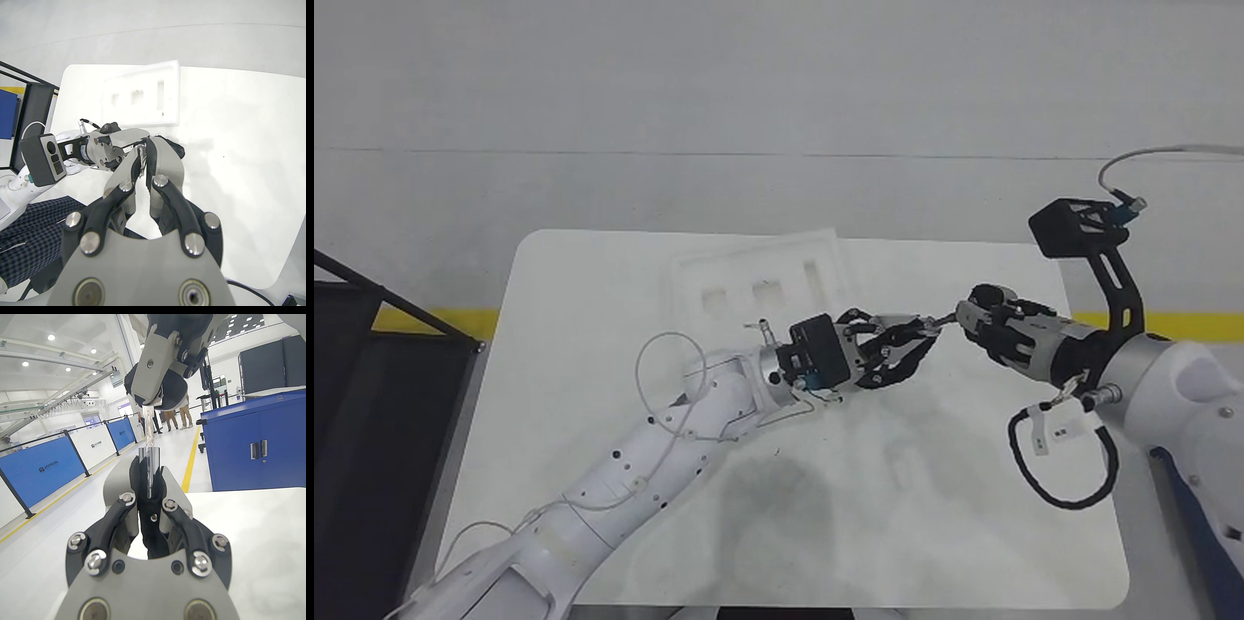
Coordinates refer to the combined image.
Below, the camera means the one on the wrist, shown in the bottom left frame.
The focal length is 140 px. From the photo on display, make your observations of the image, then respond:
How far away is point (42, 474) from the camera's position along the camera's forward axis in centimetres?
251.5

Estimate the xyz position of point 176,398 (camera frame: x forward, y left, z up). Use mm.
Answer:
(124, -21, 61)

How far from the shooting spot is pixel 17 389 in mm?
4041

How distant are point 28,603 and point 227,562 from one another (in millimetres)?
1632

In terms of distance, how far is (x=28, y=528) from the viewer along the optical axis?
191.7 centimetres

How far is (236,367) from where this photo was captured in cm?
496.0

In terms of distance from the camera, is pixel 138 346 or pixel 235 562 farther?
pixel 138 346

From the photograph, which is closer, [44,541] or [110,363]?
[44,541]

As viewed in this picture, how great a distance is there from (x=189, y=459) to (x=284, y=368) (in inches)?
109.17

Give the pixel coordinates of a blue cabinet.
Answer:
(259, 442)

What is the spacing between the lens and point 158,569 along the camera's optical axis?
5.8 cm

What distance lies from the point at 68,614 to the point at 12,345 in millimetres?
5018

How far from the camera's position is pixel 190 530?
7.4cm

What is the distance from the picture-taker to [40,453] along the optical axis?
2524mm

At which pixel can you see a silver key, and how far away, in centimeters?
(149, 427), 12.7 centimeters

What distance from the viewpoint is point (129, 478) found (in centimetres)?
9.8

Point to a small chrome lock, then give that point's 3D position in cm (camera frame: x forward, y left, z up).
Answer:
(149,457), at (12.0, 0.3, 0.8)

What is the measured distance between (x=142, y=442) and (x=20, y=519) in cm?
425.4

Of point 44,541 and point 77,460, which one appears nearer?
point 44,541

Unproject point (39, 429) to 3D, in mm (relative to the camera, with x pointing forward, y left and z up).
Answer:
(4810, 4142, 1386)
